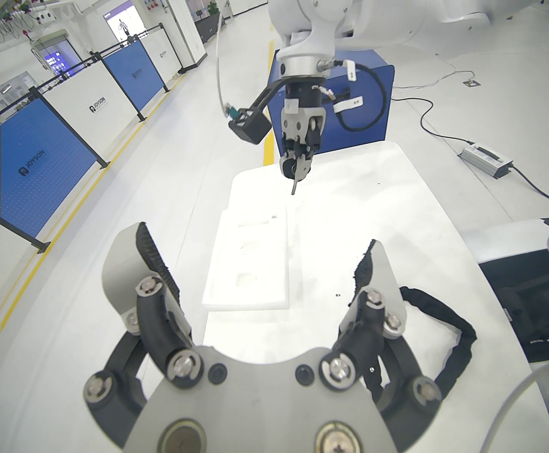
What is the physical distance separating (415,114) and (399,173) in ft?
5.596

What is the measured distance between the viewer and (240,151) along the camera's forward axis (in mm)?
2126

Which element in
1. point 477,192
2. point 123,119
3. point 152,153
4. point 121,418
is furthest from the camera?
point 123,119

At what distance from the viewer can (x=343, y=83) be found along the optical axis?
63.3 centimetres

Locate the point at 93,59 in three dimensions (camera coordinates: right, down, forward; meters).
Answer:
(-2.812, -2.842, 3.092)

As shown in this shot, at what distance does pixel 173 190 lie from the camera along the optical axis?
204.5 centimetres

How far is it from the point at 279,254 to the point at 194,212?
1.391 meters

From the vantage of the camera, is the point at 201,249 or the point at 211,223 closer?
the point at 201,249

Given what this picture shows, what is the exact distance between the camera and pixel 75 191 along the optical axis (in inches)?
104.87

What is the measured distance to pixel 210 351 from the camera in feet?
0.210

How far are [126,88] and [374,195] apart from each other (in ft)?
15.694

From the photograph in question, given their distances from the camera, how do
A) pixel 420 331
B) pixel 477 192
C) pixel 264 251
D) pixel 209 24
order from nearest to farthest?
pixel 420 331 < pixel 264 251 < pixel 477 192 < pixel 209 24

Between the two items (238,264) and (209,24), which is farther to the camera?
(209,24)

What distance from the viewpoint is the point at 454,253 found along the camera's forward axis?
0.423m

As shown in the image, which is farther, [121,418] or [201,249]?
[201,249]

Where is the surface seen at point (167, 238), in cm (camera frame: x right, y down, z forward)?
(-76.0, 6.4, 163.1)

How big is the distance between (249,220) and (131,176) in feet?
8.496

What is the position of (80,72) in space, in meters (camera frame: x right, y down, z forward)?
(-2.728, -2.363, 2.786)

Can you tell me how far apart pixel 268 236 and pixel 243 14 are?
822.5 centimetres

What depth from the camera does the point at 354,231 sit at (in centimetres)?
52.8

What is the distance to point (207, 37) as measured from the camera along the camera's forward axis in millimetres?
5668

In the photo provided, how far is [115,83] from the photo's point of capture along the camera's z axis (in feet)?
10.942

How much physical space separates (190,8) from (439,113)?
722.4cm
